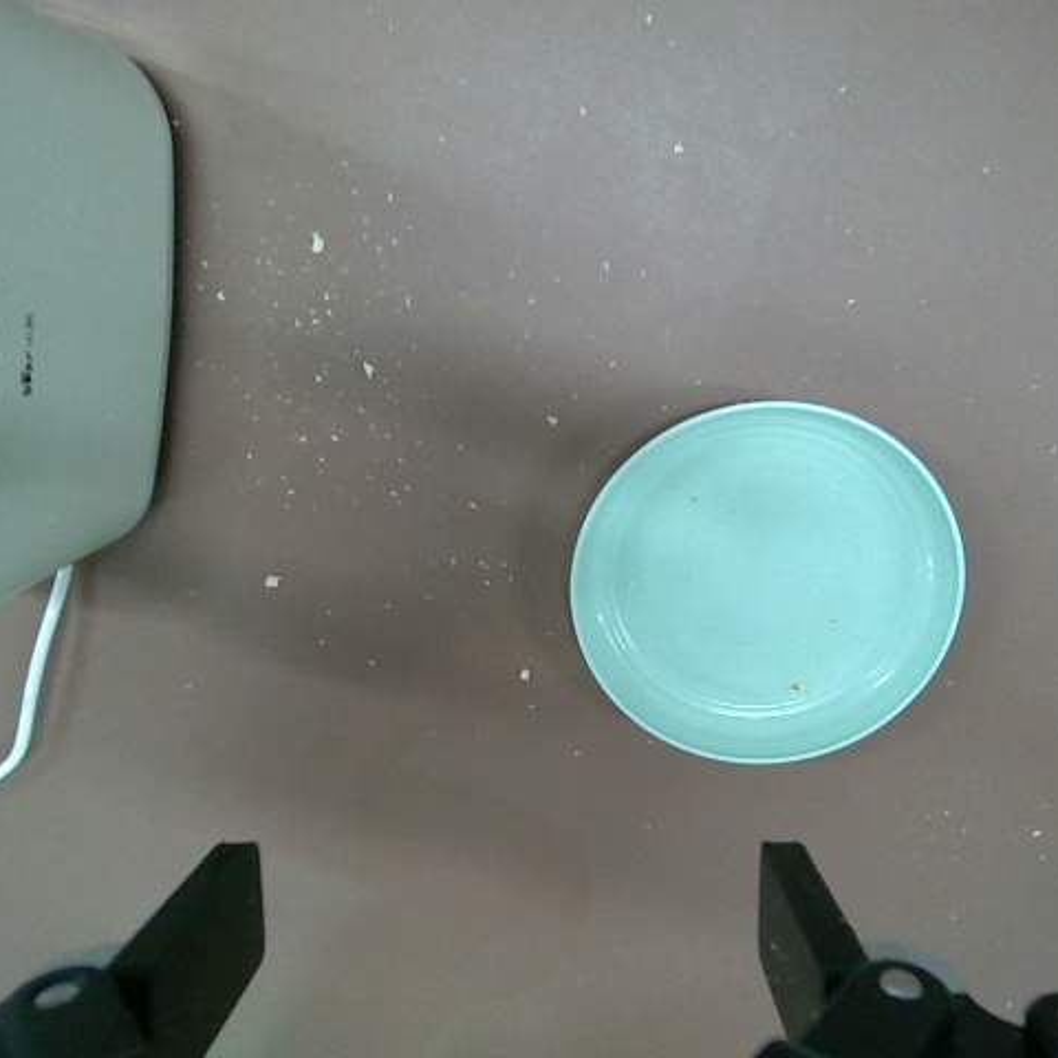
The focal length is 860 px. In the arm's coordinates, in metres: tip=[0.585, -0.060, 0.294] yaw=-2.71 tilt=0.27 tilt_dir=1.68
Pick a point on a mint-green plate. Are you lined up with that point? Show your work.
Mint-green plate: pixel (768, 578)
Spot straight below the gripper: (596, 464)
Gap right in the image ≈ 0.092 m
Gap up in the image ≈ -0.061 m
Image right, in the arm's axes = (cos(yaw), sin(yaw)) = (cos(-2.71), sin(-2.71)) = (-0.908, -0.418)
Image up, in the arm's axes = (-sin(yaw), cos(yaw)) = (0.418, -0.908)
Move = gap right * image right + gap up * image up = 0.092 * (-0.908, -0.418) + (-0.061) * (0.418, -0.908) = (-0.109, 0.017) m
Target = tip + move = (0.585, -0.060) + (-0.109, 0.017) = (0.476, -0.043) m
Length of the move = sqrt((-0.109)^2 + 0.017^2) = 0.110 m
Lined up (within 0.02 m)? 0.110 >= 0.02, so no
